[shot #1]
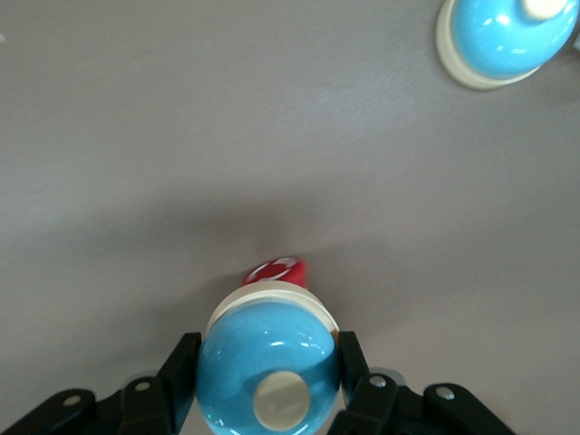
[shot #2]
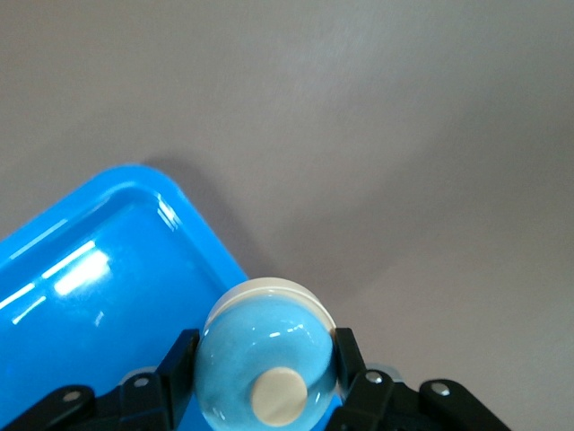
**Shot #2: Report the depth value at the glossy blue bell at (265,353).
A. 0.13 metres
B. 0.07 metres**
A

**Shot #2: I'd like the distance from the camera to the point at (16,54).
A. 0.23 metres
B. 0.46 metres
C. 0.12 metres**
A

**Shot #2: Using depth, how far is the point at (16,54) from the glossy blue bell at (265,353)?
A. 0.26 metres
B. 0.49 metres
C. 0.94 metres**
A

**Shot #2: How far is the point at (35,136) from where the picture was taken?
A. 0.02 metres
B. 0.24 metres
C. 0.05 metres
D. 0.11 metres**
B

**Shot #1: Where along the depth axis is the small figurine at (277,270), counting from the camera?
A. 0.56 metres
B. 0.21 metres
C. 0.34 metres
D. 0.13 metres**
B

